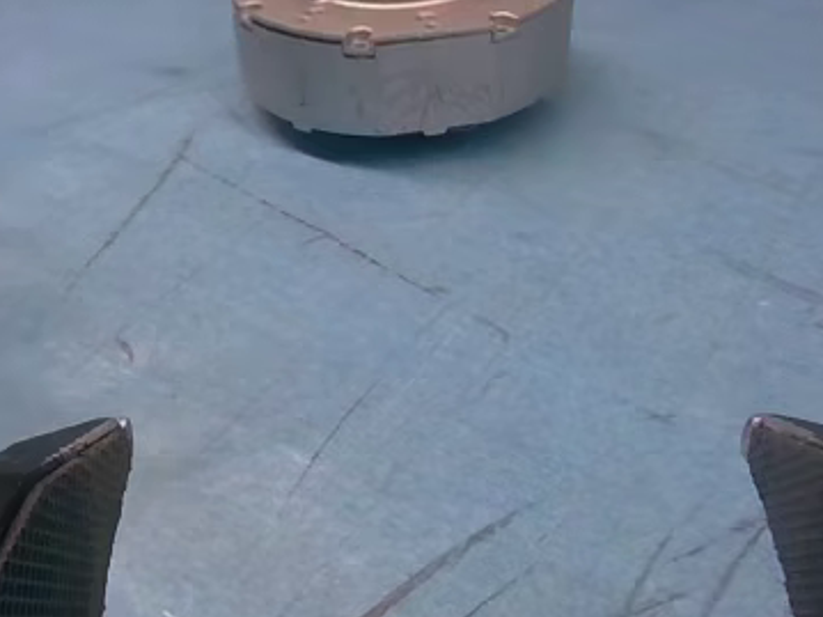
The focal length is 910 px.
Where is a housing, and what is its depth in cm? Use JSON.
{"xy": [402, 19], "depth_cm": 23.8}
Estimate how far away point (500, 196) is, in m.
0.243
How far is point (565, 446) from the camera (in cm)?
17.2
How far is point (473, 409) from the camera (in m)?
0.182
